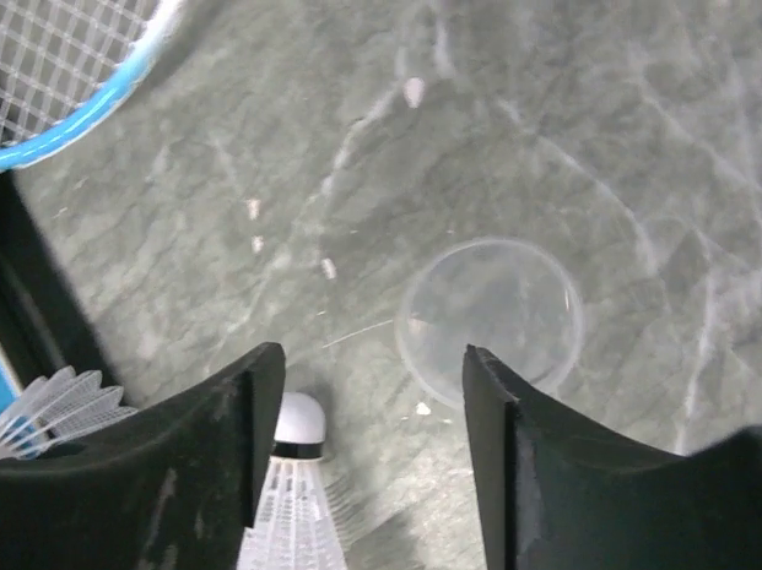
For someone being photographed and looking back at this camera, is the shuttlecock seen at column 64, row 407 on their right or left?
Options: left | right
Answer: right
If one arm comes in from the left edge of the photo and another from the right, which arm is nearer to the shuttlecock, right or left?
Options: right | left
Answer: left
